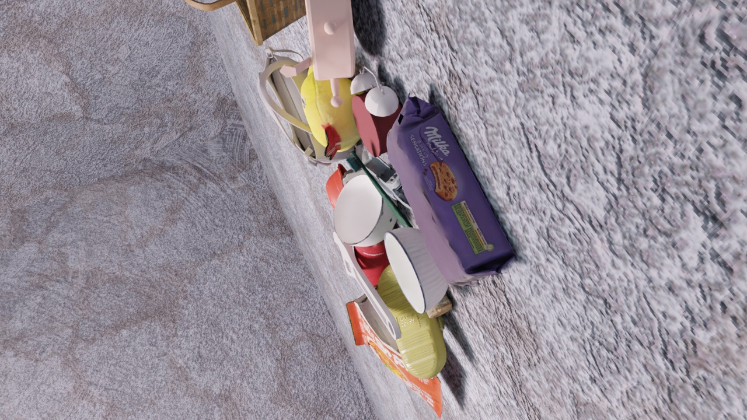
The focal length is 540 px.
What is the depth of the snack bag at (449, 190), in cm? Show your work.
Opposite edges: (407, 98), (497, 273)
Actual span ≈ 21.1 cm
Span in pixels = √((497 - 407)² + (273 - 98)²) = 197 px
Distance from the camera = focal length · actual span / span in pixels = 540 · 21.1 / 197 = 57.8 cm
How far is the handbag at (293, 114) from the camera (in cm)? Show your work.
Opposite edges: (266, 48), (338, 162)
Actual span ≈ 21.5 cm
Span in pixels = √((338 - 266)² + (162 - 48)²) = 135 px
Distance from the camera = focal length · actual span / span in pixels = 540 · 21.5 / 135 = 86.0 cm
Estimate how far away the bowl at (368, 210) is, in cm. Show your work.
Opposite edges: (344, 185), (382, 241)
Actual span ≈ 10.6 cm
Span in pixels = √((382 - 344)² + (241 - 185)²) = 68 px
Distance from the camera = focal length · actual span / span in pixels = 540 · 10.6 / 68 = 84.2 cm
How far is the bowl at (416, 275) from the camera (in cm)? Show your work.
Opposite edges: (393, 229), (435, 307)
Actual span ≈ 11.8 cm
Span in pixels = √((435 - 393)² + (307 - 229)²) = 89 px
Distance from the camera = focal length · actual span / span in pixels = 540 · 11.8 / 89 = 71.6 cm
